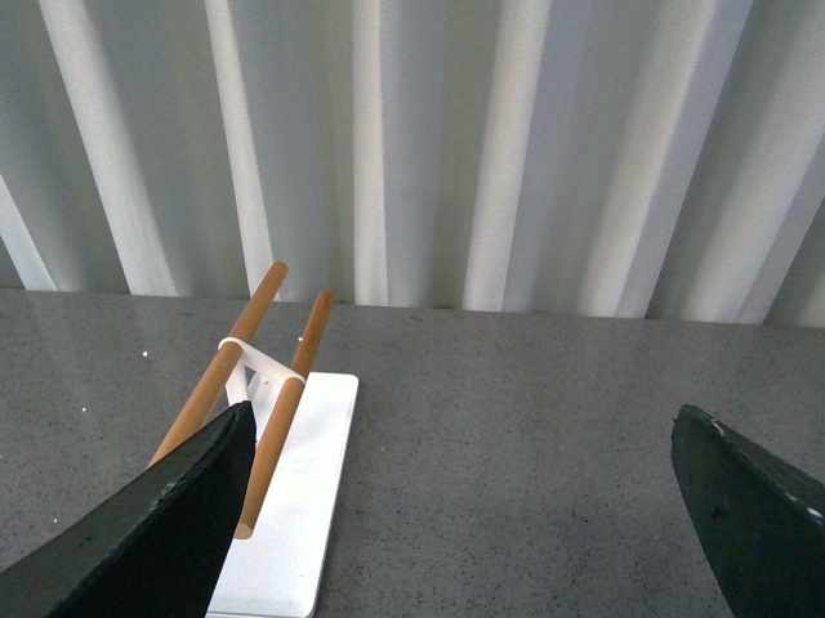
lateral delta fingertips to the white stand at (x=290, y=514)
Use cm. Left by 10.4 centimetres
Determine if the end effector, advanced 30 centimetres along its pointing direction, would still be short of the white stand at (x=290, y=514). No
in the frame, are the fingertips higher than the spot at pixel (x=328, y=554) Yes
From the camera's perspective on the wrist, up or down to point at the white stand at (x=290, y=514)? Down
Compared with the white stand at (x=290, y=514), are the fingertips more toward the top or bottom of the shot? Top
